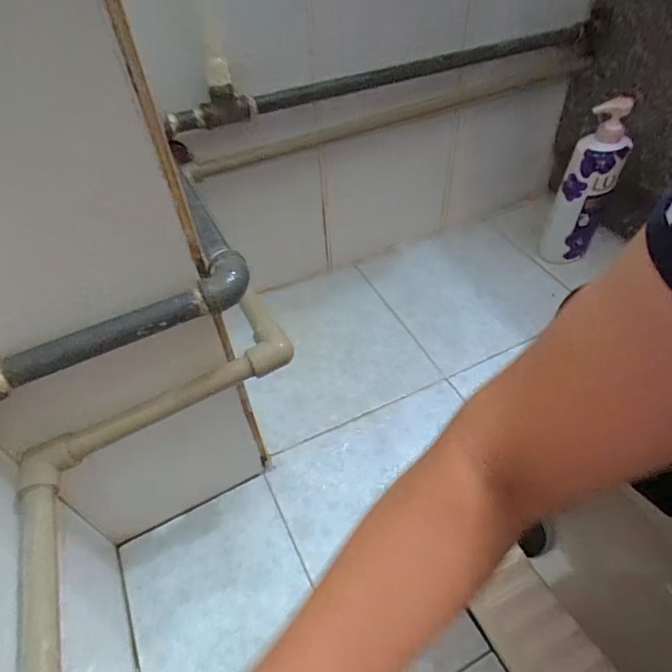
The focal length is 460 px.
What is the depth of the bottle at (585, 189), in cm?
75.5
